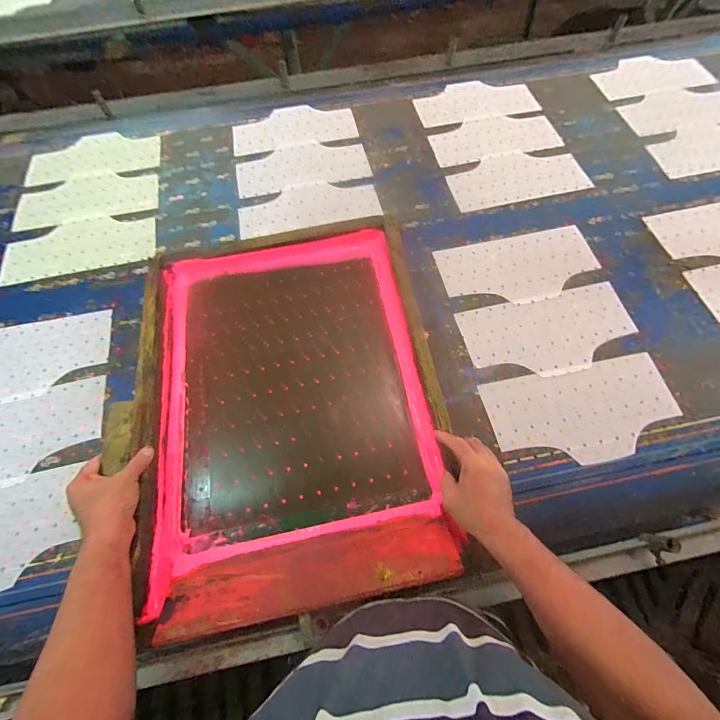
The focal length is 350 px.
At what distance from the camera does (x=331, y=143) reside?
3.026ft

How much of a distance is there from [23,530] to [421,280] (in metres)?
0.822

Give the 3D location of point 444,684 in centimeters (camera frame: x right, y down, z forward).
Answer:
(6.8, 26.3, 28.3)

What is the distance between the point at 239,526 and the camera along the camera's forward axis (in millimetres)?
555

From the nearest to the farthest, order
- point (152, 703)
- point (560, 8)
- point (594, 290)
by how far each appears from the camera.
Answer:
1. point (152, 703)
2. point (594, 290)
3. point (560, 8)

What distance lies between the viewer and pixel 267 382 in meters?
0.654

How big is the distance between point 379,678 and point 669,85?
5.119 ft

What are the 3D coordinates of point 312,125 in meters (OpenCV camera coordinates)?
(-0.130, -0.640, 0.952)

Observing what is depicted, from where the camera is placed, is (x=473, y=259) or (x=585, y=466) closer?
(x=585, y=466)

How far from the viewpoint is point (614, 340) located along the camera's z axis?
0.667 metres

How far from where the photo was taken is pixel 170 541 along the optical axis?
21.40 inches

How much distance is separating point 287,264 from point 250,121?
524 mm

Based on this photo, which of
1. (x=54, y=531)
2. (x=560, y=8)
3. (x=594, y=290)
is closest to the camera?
(x=54, y=531)

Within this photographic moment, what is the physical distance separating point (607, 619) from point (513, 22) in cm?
209.7

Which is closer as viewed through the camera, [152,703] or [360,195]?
[152,703]

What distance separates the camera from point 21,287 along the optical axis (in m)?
0.757

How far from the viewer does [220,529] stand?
0.554 metres

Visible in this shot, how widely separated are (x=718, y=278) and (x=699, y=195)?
0.244m

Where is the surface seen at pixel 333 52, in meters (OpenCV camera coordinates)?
(-0.112, -1.304, 1.479)

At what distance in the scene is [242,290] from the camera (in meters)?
0.733

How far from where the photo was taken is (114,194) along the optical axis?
877 millimetres

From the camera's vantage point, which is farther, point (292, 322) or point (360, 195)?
point (360, 195)

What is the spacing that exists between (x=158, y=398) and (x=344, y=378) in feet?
1.099
